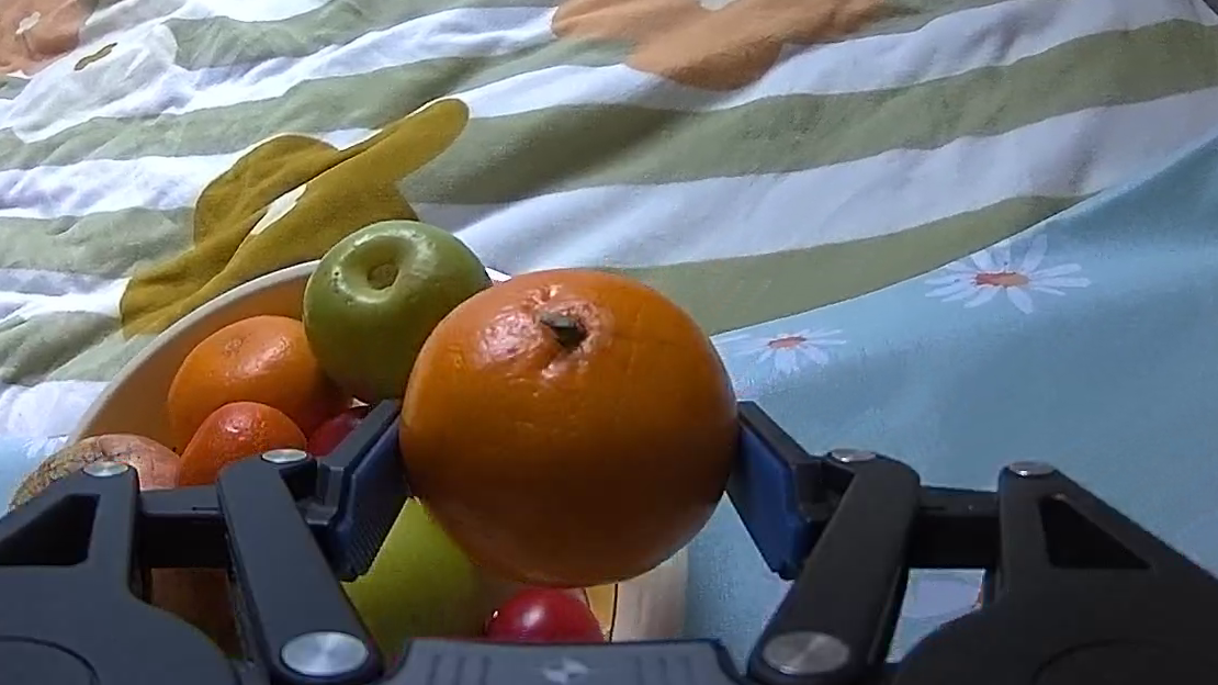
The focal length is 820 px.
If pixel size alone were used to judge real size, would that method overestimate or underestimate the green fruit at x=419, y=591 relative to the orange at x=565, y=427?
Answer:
Underestimate.
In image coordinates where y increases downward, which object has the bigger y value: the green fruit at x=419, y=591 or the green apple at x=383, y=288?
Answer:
The green fruit.
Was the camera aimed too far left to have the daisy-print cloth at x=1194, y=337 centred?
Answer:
Yes.
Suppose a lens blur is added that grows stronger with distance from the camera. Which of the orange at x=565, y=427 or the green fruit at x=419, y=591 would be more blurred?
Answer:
The green fruit.
